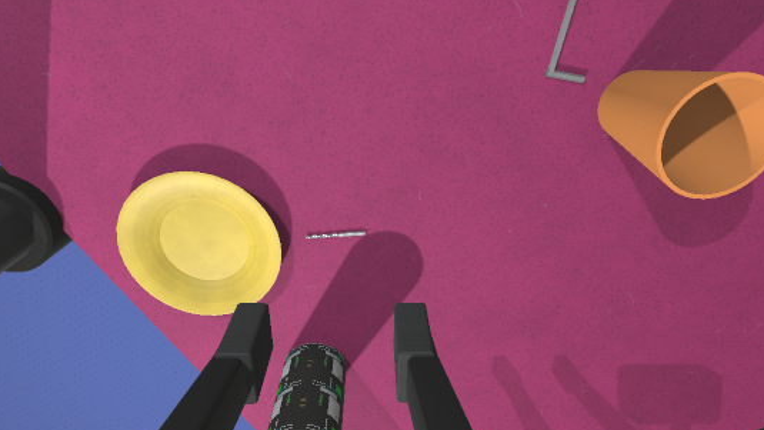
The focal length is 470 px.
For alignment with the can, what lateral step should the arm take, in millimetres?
43 mm left, approximately.

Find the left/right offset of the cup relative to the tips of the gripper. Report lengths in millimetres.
Approximately 258 mm right.

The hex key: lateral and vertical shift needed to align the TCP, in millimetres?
161 mm right and 74 mm up in the gripper frame.

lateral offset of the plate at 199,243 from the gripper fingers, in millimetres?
From here, 147 mm left.

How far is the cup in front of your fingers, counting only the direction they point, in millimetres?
210 mm forward.

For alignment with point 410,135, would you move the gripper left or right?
I'd say right.

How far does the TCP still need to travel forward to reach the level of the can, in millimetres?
160 mm in the pointing direction.

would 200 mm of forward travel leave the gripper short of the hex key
Yes.

